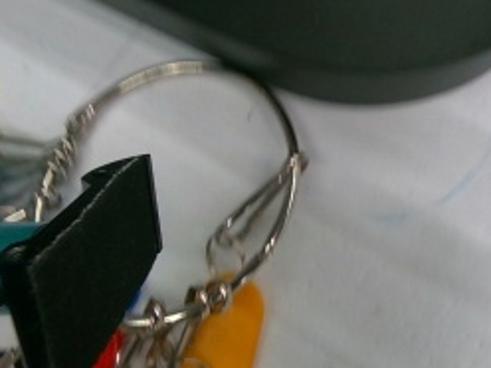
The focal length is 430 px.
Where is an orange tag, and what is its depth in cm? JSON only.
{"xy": [224, 339], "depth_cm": 12.9}
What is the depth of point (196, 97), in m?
0.154
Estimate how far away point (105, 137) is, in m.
0.153
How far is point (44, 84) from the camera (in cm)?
15.9
